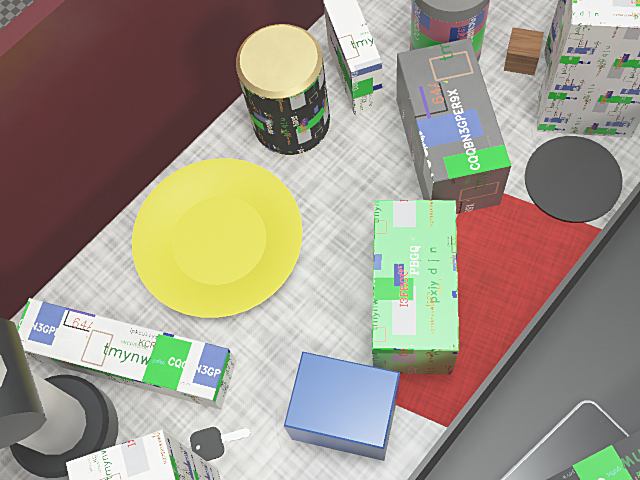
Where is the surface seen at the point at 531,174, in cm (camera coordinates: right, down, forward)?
(19.2, -6.0, 78.6)

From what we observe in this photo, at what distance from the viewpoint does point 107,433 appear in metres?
0.699

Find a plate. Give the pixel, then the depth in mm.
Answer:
(217,237), 785 mm

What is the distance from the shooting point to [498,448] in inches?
27.49

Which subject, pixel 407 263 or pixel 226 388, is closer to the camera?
pixel 407 263

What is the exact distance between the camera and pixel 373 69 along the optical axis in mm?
765

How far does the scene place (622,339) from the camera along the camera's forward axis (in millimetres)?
724

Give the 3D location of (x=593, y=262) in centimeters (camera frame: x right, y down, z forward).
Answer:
(23.8, 2.0, 75.2)

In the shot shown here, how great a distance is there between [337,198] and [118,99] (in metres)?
0.244

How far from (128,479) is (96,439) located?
0.181m

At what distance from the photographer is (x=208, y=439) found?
0.718 m

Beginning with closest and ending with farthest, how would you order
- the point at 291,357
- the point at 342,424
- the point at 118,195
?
the point at 342,424 → the point at 291,357 → the point at 118,195

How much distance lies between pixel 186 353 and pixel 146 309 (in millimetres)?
83

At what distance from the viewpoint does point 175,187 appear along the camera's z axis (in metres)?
0.798

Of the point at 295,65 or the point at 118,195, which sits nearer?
the point at 295,65

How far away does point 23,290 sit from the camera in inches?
36.77

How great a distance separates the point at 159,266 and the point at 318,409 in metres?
0.210

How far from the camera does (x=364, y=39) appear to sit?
2.523ft
